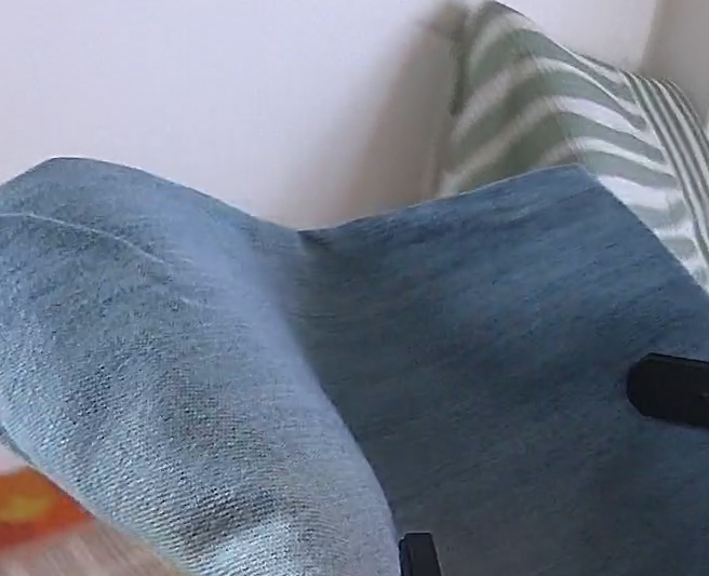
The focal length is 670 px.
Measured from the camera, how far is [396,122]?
22.94 inches

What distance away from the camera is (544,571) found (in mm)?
141

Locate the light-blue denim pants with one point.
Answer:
[265,364]

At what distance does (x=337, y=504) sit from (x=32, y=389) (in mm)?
48

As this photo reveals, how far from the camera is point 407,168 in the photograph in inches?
24.32

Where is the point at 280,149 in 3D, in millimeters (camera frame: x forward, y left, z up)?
(504, 56, 105)

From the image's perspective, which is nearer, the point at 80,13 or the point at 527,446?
the point at 527,446

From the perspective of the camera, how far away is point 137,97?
0.395 meters

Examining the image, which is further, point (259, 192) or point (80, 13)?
point (259, 192)

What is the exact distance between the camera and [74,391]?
0.294 ft

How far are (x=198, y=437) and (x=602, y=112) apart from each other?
619 millimetres

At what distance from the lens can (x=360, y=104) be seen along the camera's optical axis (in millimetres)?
545

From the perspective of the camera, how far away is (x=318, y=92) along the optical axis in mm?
509

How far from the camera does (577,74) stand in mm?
605

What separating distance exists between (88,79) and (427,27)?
31.2 cm

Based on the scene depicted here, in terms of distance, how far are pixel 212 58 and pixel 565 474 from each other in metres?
0.364

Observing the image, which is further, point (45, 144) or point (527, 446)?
point (45, 144)

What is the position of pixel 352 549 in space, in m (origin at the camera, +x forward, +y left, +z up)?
(0.085, 0.000, -0.034)
